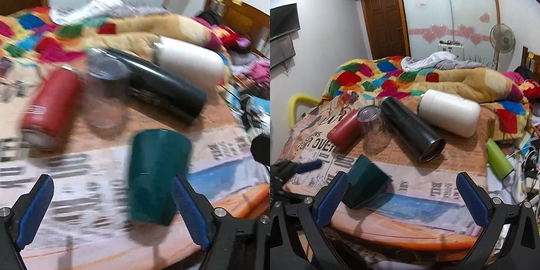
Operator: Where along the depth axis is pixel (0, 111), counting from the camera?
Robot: approx. 224 mm
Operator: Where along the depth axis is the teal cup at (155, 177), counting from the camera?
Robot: approx. 146 mm
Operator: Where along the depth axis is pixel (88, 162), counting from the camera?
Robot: approx. 204 mm
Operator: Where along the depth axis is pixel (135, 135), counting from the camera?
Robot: approx. 171 mm
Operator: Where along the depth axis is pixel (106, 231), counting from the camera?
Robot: approx. 162 mm
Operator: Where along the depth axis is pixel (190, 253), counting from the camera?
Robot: approx. 161 mm
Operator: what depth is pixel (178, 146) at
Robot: approx. 155 mm
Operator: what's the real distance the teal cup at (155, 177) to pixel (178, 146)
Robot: approx. 35 mm
